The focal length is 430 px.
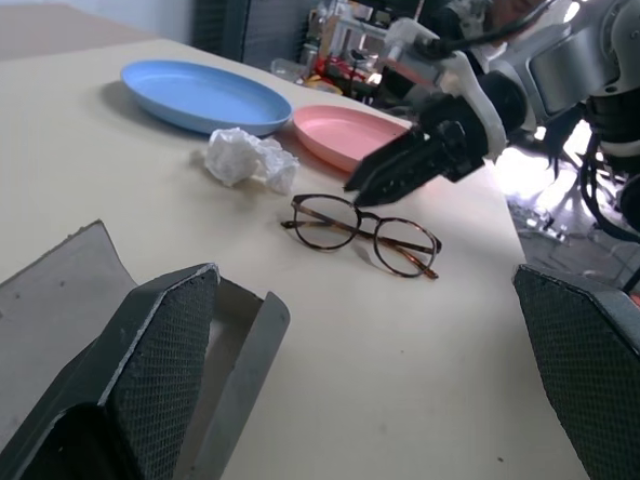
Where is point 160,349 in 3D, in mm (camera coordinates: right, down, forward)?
(-26, 18, 71)

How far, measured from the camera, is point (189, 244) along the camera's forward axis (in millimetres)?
290

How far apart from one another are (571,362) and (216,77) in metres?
0.588

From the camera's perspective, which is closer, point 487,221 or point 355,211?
point 355,211

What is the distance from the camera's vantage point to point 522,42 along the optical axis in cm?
29.8

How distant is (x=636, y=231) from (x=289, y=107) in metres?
0.388

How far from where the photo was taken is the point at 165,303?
75 millimetres

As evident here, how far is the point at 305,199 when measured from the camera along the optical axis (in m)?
0.386

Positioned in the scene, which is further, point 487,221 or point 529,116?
point 487,221

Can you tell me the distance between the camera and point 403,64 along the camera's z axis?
0.840 ft

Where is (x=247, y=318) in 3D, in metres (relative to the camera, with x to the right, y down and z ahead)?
(-0.039, 0.042, 0.227)

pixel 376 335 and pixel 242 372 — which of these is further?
pixel 376 335

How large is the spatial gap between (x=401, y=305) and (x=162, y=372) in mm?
240

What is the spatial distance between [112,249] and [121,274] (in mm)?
16

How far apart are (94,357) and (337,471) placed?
153 mm

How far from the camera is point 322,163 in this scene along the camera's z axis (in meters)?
0.464

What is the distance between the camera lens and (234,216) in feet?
1.094

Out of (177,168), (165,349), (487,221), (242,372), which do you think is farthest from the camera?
(487,221)

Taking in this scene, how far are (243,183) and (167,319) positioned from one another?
318 millimetres

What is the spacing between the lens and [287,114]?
51.3cm

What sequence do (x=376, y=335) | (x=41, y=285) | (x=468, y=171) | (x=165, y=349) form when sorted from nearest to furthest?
(x=165, y=349) → (x=41, y=285) → (x=376, y=335) → (x=468, y=171)

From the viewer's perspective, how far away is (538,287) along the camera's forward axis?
0.090 m

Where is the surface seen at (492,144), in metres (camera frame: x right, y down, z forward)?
(0.121, -0.067, 0.295)
